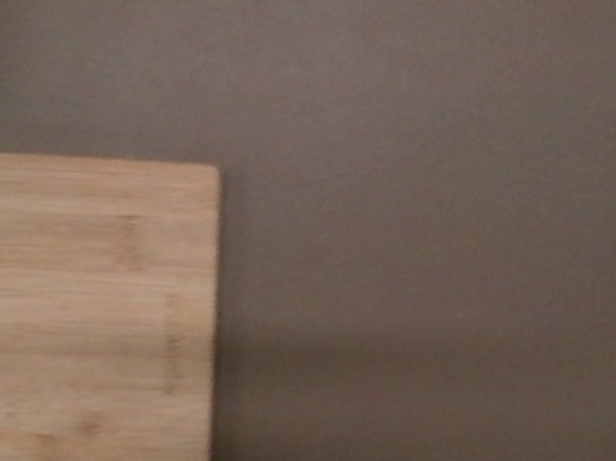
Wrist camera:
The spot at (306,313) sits 0.48 m from the camera.
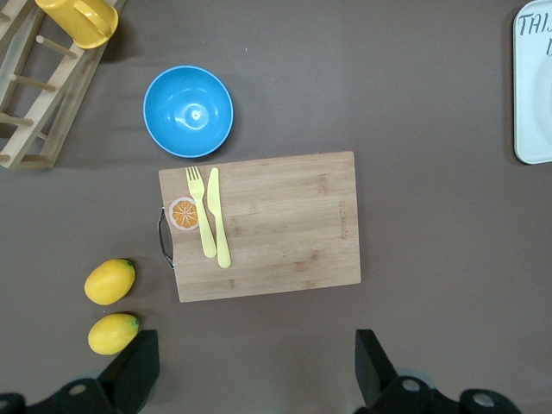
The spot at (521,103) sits 0.57 m from the camera.
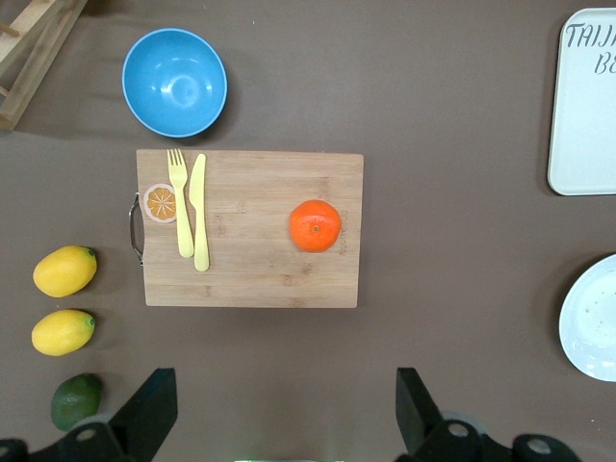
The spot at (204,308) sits 0.59 m from the camera.
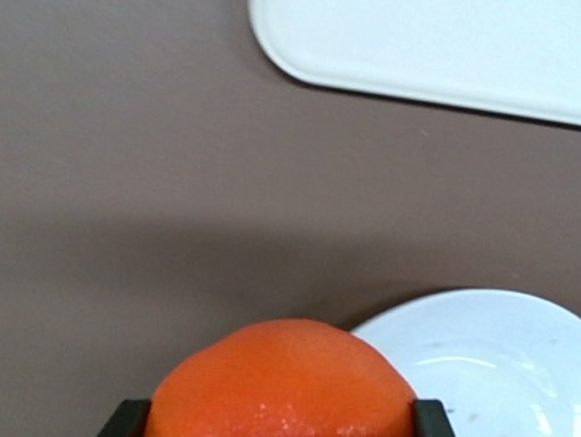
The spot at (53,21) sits 0.27 m from the camera.
